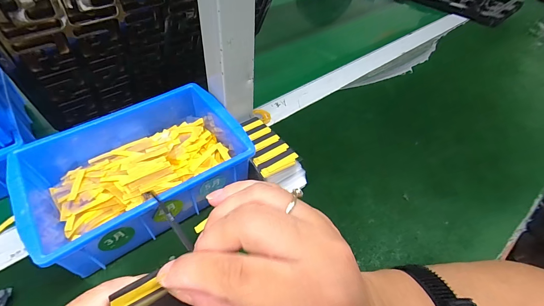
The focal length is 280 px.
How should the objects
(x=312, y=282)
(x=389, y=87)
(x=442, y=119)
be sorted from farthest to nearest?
(x=389, y=87)
(x=442, y=119)
(x=312, y=282)

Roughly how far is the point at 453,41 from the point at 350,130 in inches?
14.74

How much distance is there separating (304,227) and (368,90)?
39.5cm

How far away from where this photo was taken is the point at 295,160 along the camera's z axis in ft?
1.016

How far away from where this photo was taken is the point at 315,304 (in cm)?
10.9

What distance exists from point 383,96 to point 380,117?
0.056 m

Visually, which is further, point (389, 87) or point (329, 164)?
point (389, 87)

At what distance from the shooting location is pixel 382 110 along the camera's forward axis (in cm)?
43.4

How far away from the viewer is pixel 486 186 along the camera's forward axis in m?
0.349

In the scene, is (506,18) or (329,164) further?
(506,18)

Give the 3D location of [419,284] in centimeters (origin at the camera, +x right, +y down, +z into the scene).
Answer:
(9.5, 8.5, 18.3)

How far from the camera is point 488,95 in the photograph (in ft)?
1.552

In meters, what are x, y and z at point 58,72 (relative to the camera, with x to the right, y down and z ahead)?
(-0.209, -0.079, 0.278)

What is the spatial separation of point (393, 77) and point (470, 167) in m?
0.204

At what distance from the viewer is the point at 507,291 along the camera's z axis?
19.3 centimetres

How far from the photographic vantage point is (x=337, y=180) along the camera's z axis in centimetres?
33.8

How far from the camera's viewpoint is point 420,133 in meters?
0.407

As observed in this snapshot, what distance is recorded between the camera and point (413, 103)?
447 millimetres

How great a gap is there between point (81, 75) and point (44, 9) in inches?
3.82

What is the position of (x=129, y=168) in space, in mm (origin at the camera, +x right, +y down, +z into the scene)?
(-150, 17, 299)

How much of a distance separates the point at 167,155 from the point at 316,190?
0.174 m

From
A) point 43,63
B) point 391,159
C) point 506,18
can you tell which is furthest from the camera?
point 506,18

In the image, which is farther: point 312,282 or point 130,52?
point 130,52
